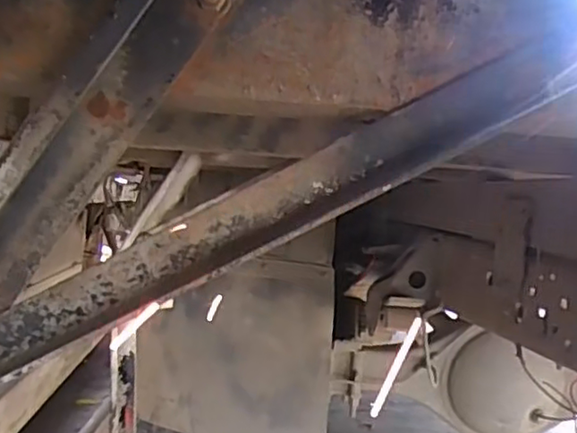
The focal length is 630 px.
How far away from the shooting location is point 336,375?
1.80 meters

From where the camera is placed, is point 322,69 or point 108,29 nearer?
point 108,29

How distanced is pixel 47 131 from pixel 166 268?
0.09m

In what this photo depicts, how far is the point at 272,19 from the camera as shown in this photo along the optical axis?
324 millimetres

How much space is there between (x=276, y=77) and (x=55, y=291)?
15.8cm

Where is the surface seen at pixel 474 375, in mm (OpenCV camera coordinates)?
(520, 448, 1818)

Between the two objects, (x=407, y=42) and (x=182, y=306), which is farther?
(x=182, y=306)

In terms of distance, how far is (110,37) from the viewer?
0.28 meters

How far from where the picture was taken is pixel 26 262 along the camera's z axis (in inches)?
12.44

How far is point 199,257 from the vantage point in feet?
1.06

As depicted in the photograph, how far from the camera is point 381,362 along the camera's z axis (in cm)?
183.3

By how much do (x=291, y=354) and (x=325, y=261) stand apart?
22.6 centimetres

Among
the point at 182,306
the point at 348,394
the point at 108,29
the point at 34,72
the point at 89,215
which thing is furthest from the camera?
the point at 348,394

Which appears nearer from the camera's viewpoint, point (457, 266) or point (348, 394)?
point (457, 266)

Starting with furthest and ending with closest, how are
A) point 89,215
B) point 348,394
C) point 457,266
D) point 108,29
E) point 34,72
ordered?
point 348,394 > point 457,266 > point 89,215 > point 34,72 > point 108,29

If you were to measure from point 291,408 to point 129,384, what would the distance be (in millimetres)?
416

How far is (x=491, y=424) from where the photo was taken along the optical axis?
5.921 ft

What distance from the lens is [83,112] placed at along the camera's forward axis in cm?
31.4

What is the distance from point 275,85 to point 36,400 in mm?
499

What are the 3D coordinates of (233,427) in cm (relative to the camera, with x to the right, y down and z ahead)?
(-11.5, 44.1, 130.7)

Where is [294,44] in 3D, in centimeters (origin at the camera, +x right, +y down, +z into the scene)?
(0.3, -8.8, 32.6)

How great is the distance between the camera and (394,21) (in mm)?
331

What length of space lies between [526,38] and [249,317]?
3.702ft
